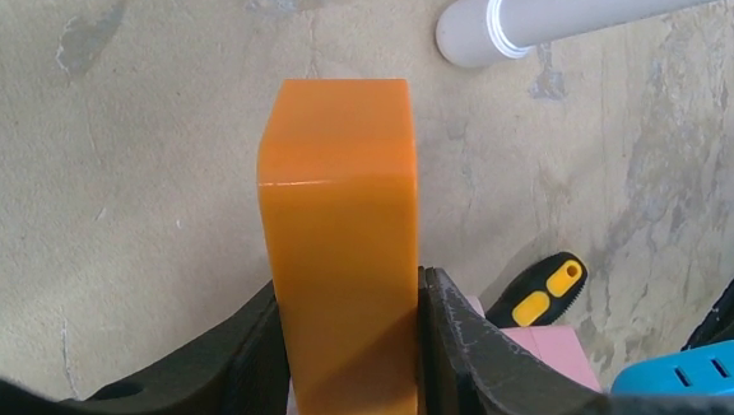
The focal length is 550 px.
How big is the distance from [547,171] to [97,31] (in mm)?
247

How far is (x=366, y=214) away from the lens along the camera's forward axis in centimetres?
10.4

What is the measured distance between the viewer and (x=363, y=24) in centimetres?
25.8

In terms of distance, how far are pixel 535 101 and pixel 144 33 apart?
0.214m

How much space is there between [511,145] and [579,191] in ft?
0.217

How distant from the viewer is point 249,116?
0.235 meters

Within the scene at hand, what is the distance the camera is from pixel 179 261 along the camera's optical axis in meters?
0.225

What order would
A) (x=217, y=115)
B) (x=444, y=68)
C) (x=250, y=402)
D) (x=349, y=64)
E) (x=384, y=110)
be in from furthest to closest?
(x=444, y=68), (x=349, y=64), (x=217, y=115), (x=384, y=110), (x=250, y=402)

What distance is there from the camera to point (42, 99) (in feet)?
0.647

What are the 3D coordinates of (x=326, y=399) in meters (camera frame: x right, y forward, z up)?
(-0.010, 0.136, -0.047)

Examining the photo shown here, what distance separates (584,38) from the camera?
13.20 inches

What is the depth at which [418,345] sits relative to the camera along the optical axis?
0.128m

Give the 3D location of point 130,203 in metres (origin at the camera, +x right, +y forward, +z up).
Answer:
(-0.091, 0.214, 0.002)

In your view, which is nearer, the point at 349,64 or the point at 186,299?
the point at 186,299

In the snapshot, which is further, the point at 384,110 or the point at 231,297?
the point at 231,297

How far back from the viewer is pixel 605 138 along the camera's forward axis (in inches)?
13.90

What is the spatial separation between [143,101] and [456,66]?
157 millimetres

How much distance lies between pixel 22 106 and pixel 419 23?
0.581 feet

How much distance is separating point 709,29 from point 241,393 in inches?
18.14

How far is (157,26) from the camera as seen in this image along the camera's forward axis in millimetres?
214

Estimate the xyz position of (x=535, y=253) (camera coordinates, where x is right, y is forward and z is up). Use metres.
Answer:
(0.102, 0.327, -0.028)

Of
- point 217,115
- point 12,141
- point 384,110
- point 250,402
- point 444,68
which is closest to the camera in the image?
point 250,402
